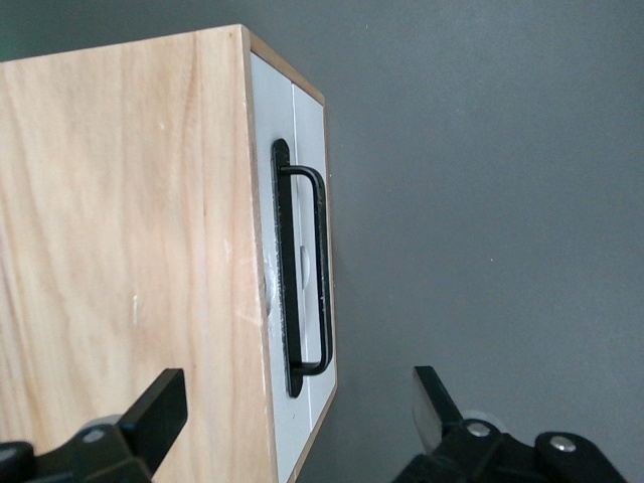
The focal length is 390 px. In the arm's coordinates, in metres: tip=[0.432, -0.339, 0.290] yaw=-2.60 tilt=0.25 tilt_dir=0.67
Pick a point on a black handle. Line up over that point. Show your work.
Black handle: pixel (285, 170)
Spot straight below the gripper: (379, 268)
Gap right in the image ≈ -0.051 m
Gap up in the image ≈ 0.103 m
Image right, in the arm's axes = (cos(yaw), sin(yaw)) = (cos(-2.60), sin(-2.60)) = (-0.857, -0.516)
Image up, in the arm's axes = (-sin(yaw), cos(yaw)) = (0.516, -0.857)
Move = gap right · image right + gap up · image up = -0.051 · (-0.857, -0.516) + 0.103 · (0.516, -0.857) = (0.097, -0.062) m
New position = tip + move = (0.432, -0.339) + (0.097, -0.062) = (0.529, -0.401) m
Length of the move = √(0.097² + (-0.062)²) = 0.115 m
Lined up already (within 0.02 m)? 0.115 ≥ 0.02, so no
